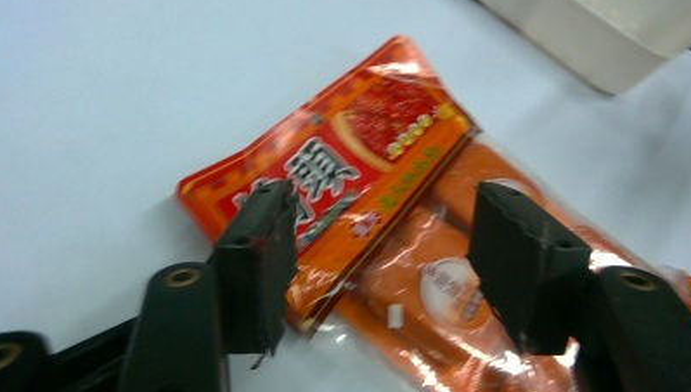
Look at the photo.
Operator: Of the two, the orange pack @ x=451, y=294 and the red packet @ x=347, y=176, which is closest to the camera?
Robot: the orange pack
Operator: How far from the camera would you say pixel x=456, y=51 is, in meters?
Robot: 0.311 meters
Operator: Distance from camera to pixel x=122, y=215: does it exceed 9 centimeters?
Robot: yes
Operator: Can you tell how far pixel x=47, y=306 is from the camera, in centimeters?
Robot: 15.0 centimeters
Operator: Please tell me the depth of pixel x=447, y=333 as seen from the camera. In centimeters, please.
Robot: 16.1 centimeters
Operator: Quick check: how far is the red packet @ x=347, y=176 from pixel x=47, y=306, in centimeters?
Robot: 14.2 centimeters
